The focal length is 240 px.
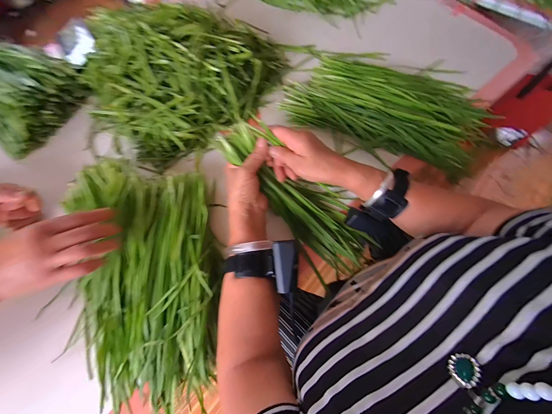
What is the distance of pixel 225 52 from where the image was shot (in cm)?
41.6

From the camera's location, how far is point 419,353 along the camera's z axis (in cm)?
19.6

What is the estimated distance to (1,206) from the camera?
36.8cm

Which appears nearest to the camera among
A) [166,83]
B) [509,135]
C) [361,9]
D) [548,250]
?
[548,250]

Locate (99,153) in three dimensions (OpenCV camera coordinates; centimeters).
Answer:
(-34.2, -10.4, 45.9)

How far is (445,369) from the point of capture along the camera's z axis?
0.18m

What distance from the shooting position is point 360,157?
0.45 metres

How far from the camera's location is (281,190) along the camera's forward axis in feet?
1.23

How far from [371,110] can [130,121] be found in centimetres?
43.1

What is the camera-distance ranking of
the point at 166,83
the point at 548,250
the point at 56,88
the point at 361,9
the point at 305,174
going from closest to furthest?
the point at 548,250 < the point at 305,174 < the point at 166,83 < the point at 56,88 < the point at 361,9

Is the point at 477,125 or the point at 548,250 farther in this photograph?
the point at 477,125

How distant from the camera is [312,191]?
1.334 ft

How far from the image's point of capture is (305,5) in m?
0.58

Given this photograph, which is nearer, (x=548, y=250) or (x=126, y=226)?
(x=548, y=250)

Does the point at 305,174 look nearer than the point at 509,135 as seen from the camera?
Yes

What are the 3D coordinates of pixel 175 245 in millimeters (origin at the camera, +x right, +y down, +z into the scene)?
(-142, 54, 337)

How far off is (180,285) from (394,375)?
0.857 ft

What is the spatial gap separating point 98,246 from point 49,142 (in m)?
0.34

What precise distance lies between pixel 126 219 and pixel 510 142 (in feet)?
6.09

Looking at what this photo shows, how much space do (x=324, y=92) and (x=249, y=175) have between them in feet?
0.78

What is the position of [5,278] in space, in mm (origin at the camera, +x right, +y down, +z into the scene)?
(-282, 74, 247)

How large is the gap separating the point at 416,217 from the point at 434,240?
0.08m

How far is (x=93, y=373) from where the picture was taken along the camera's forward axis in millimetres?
323
